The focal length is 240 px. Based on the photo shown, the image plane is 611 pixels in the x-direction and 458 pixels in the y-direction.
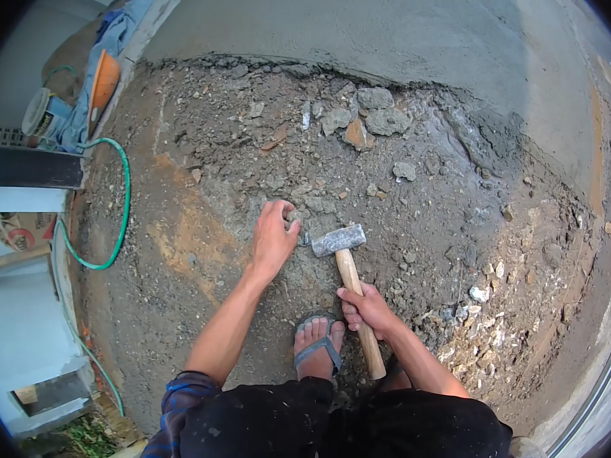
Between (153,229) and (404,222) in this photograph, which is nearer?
(404,222)

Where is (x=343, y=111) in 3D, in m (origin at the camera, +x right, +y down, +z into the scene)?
(0.082, -0.262, 0.474)

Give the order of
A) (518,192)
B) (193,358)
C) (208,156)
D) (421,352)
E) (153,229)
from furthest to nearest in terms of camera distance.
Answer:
1. (153,229)
2. (208,156)
3. (518,192)
4. (421,352)
5. (193,358)

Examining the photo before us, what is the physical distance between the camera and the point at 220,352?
30.8 centimetres

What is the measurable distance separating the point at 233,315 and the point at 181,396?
0.508ft

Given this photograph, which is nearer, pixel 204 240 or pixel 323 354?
pixel 323 354

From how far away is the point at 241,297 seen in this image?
13.72 inches

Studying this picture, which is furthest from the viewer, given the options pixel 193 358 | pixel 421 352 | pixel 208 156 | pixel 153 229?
pixel 153 229

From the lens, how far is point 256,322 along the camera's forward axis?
0.532 meters

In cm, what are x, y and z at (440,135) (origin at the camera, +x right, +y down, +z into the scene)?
(29.3, -20.7, 42.5)

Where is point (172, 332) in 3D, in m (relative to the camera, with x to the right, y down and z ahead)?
(-0.434, 0.333, 0.623)

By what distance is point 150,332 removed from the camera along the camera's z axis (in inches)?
25.33

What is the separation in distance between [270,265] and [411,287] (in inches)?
11.40

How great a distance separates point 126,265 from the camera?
653 millimetres

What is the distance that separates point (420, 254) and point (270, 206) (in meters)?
0.313

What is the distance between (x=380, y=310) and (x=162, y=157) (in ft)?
2.319

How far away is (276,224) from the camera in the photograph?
409mm

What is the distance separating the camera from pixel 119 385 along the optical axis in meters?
0.786

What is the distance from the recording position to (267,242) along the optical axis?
39.7 centimetres

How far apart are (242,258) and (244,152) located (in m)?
0.254

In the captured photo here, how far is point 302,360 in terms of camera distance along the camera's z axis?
0.449 meters

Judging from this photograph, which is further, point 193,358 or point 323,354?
point 323,354

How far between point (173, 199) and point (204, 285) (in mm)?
257
